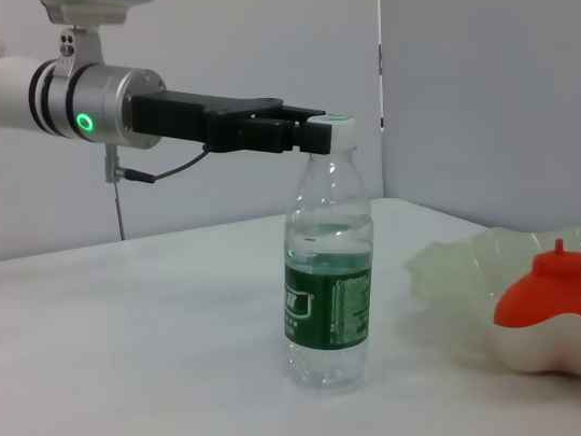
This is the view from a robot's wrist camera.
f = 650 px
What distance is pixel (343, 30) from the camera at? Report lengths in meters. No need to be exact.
Its depth is about 0.95 m.

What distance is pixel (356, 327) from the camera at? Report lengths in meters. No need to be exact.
Its depth is about 0.45 m.

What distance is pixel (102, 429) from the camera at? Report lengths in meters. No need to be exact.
Its depth is about 0.43 m.

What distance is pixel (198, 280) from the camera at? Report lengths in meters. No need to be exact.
Its depth is about 0.71 m.

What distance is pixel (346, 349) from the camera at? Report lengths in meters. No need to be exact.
Its depth is about 0.45 m.

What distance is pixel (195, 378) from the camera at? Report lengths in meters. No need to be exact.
Its depth is about 0.49 m.

